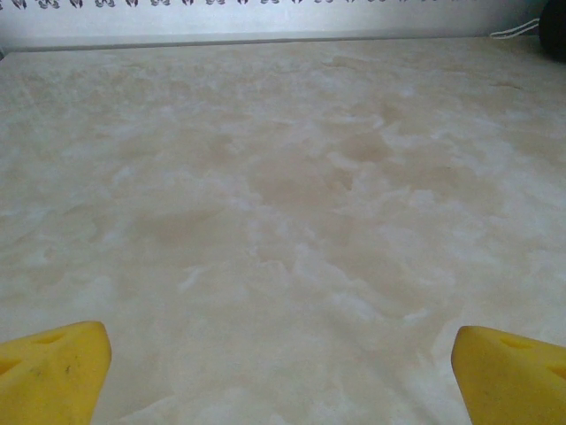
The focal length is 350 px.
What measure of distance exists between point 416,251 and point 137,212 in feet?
0.56

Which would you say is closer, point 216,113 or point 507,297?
point 507,297

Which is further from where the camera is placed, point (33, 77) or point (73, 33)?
point (73, 33)

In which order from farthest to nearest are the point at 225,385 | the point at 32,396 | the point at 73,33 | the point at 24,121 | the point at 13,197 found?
the point at 73,33, the point at 24,121, the point at 13,197, the point at 225,385, the point at 32,396

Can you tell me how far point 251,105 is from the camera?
305mm

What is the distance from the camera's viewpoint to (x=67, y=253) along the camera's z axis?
0.20 meters

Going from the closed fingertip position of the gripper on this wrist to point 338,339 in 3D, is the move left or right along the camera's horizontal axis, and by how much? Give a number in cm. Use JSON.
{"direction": "right", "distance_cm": 2.8}

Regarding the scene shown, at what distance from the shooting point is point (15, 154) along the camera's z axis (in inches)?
10.32

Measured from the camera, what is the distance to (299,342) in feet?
0.54

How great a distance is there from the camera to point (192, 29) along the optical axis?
396 millimetres

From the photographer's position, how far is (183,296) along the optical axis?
18.0 cm

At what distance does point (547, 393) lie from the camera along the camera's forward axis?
2.47 inches

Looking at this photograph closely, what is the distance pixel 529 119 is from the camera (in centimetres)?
28.9

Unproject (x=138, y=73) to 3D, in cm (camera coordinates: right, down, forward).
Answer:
(-14.0, -14.2, 34.8)

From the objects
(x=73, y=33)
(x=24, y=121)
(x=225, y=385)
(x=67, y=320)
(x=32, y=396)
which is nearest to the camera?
(x=32, y=396)

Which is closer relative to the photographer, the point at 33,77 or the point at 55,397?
the point at 55,397

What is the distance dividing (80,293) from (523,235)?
0.832ft

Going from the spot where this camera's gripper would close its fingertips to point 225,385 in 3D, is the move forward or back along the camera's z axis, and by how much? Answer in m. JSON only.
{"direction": "forward", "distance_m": 0.057}

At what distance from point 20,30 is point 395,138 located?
42.3 cm

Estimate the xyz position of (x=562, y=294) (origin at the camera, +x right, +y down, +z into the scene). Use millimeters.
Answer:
(149, 41, 179)

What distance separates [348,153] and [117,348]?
0.19 metres

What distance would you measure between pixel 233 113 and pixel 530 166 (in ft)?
0.76

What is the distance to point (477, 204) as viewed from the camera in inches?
8.77

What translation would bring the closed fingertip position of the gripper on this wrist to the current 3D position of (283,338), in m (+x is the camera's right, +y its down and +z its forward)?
(0.002, 0.024, 0.071)

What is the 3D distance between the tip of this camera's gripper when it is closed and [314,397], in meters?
0.07

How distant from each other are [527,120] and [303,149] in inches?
7.58

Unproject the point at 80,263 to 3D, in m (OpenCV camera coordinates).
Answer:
(-0.111, 0.027, 0.194)
